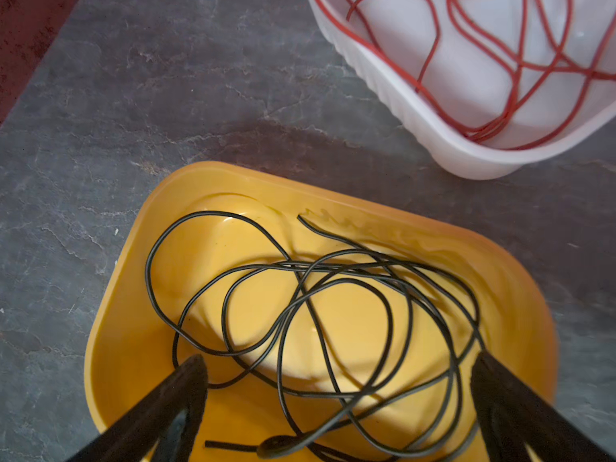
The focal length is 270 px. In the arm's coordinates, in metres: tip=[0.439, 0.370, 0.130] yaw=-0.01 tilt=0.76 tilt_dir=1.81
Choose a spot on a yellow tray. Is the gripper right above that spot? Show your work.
Yellow tray: pixel (209, 245)
Spot straight below the gripper: (365, 332)
Gap right in the image ~ -0.132 m
Gap up in the image ~ 0.065 m
Image right, in the arm's axes = (cos(yaw), sin(yaw)) = (cos(-0.01), sin(-0.01)) = (1.000, -0.010)
Image up, in the arm's axes = (-sin(yaw), cos(yaw)) = (0.010, 1.000)
Move = gap right * image right + gap up * image up = -0.132 * (1.000, -0.010) + 0.065 * (0.010, 1.000) = (-0.131, 0.066) m
Goal = tip + move = (0.439, 0.370) + (-0.131, 0.066) = (0.308, 0.436) m
Length of the move = sqrt((-0.131)**2 + 0.066**2) = 0.147 m
Lined up (within 0.02 m)? 0.147 >= 0.02, so no
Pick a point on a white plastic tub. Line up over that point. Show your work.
White plastic tub: pixel (474, 161)
Spot straight below the gripper: (365, 332)
Gap right in the image ~ 0.070 m
Gap up in the image ~ 0.091 m
Image right, in the arm's axes = (cos(yaw), sin(yaw)) = (cos(-0.01), sin(-0.01)) = (1.000, -0.010)
Image up, in the arm's axes = (-sin(yaw), cos(yaw)) = (0.010, 1.000)
Move = gap right * image right + gap up * image up = 0.070 * (1.000, -0.010) + 0.091 * (0.010, 1.000) = (0.071, 0.090) m
Goal = tip + move = (0.439, 0.370) + (0.071, 0.090) = (0.510, 0.460) m
Length of the move = sqrt(0.071**2 + 0.090**2) = 0.115 m
Lined up already (within 0.02 m)? 0.115 >= 0.02, so no
